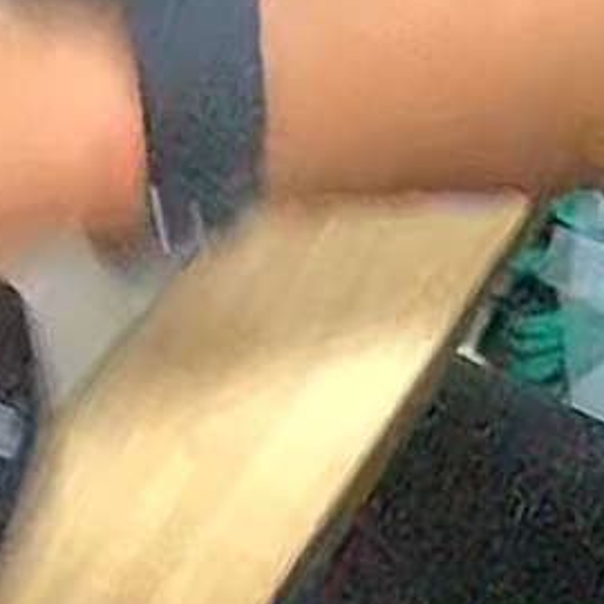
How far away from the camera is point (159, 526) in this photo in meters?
0.340

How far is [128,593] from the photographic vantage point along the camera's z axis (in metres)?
0.335

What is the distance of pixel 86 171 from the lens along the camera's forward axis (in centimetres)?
21.9

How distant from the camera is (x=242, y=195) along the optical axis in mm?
236
